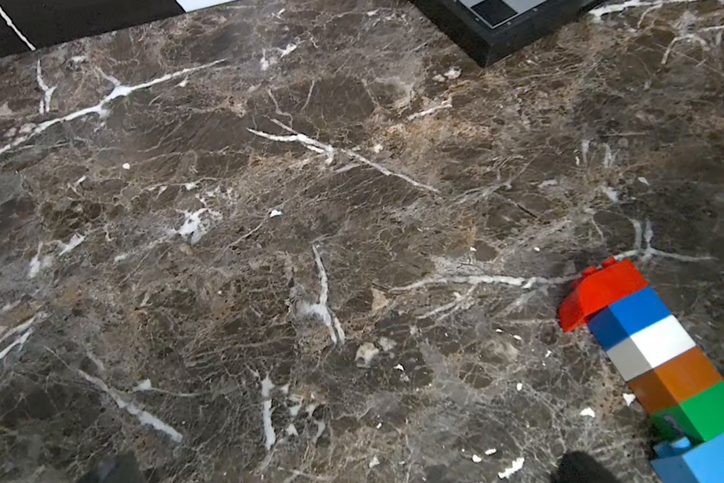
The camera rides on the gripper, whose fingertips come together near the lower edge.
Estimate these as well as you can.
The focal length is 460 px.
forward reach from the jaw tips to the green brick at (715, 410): 0.113 metres.
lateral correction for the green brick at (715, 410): Right.
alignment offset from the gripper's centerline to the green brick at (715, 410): Right 0.204 metres; down 0.113 metres.
